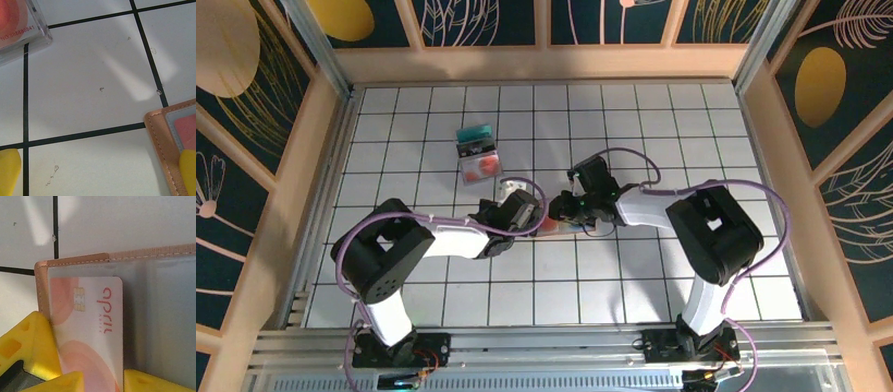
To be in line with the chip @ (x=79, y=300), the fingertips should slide 11 mm to the left.
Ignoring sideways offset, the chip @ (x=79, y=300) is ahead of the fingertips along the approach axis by 23 mm.
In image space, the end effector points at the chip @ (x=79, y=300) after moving up.
